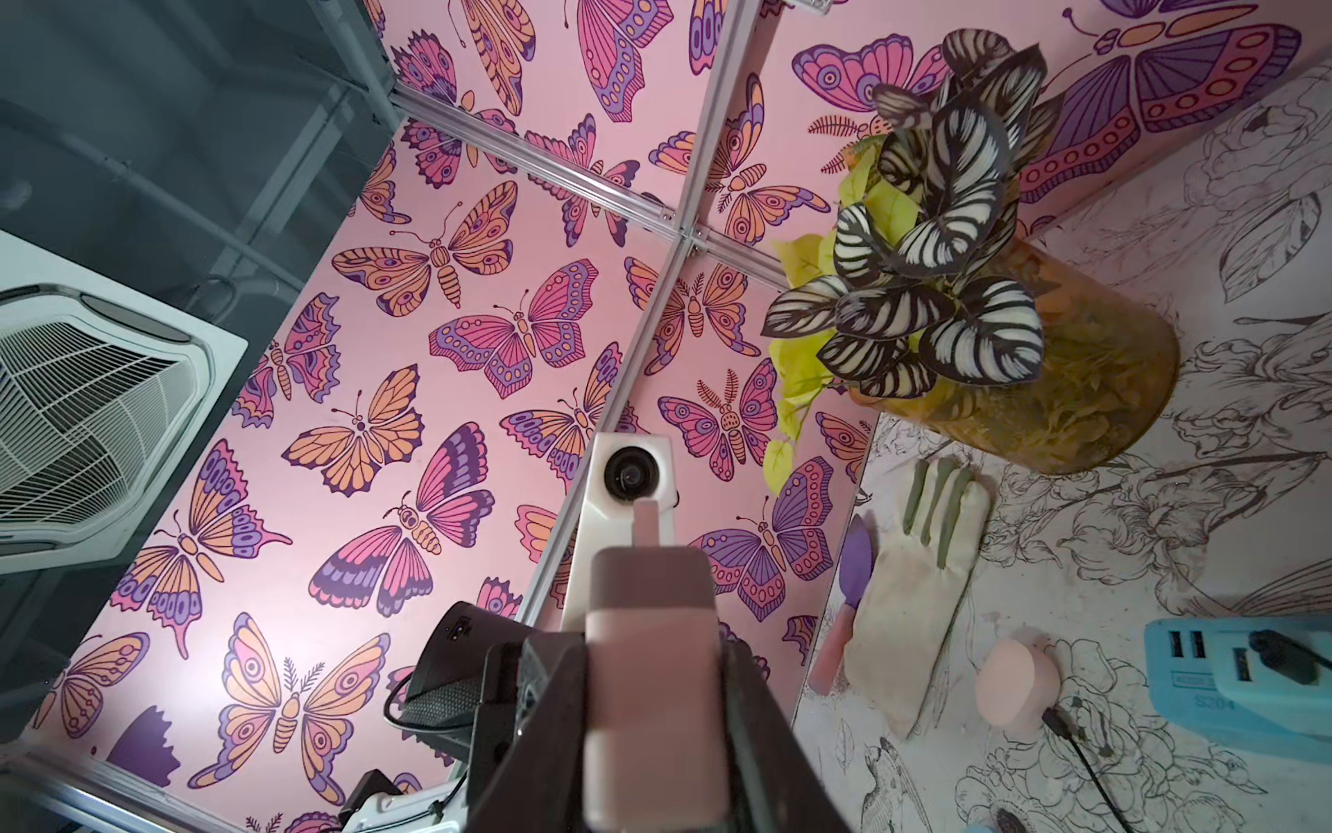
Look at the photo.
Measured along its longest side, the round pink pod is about 5.8 centimeters.
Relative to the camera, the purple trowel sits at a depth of 60.2 centimeters.
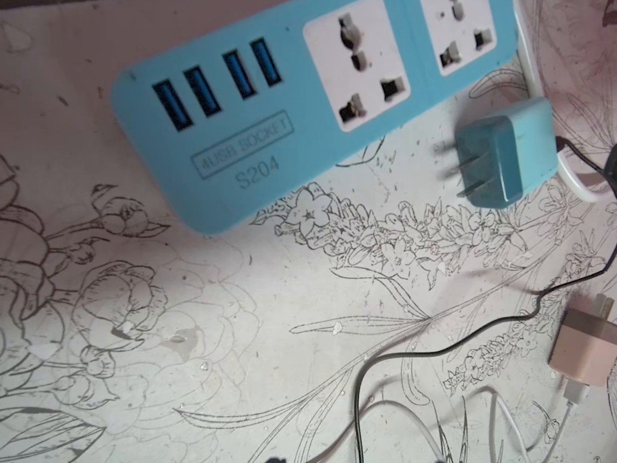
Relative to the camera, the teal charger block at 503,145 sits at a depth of 17.5 centimeters.
